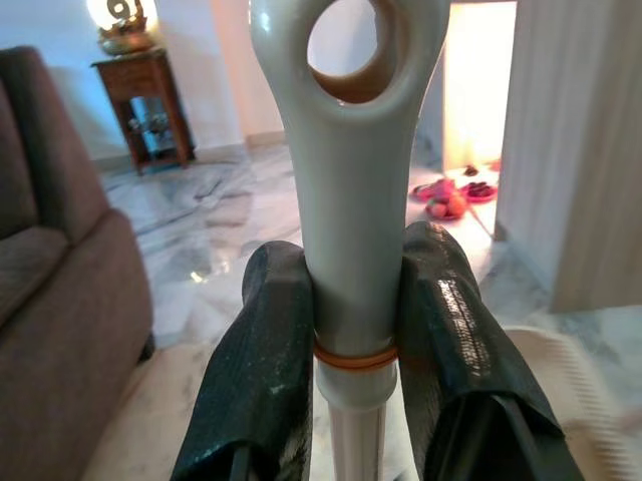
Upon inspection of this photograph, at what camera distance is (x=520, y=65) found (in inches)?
43.28

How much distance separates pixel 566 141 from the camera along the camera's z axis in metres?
0.929

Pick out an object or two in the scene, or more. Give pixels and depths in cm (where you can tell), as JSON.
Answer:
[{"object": "brown sofa", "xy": [59, 301], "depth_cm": 79.2}, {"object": "broom handle", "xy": [346, 180], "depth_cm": 6.8}, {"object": "lamp", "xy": [126, 41]}]

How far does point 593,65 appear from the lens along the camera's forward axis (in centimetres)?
81.5

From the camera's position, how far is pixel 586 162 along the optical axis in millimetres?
887

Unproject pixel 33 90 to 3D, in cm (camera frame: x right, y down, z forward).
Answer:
(-57.6, -29.2, 80.7)

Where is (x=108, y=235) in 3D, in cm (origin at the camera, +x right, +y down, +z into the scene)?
(-48.8, -0.5, 92.2)

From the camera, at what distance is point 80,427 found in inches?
31.96

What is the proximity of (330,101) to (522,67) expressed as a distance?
48.46 inches

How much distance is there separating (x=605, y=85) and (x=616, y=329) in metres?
0.610

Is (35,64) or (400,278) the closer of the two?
(400,278)

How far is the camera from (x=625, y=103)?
0.828 metres

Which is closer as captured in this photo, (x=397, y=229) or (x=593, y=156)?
(x=397, y=229)

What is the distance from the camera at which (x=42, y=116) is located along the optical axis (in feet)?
2.675

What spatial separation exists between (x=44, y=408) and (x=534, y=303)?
1196 millimetres

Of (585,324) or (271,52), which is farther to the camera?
(585,324)

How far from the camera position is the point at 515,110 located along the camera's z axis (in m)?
1.161

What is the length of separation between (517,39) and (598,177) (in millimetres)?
452
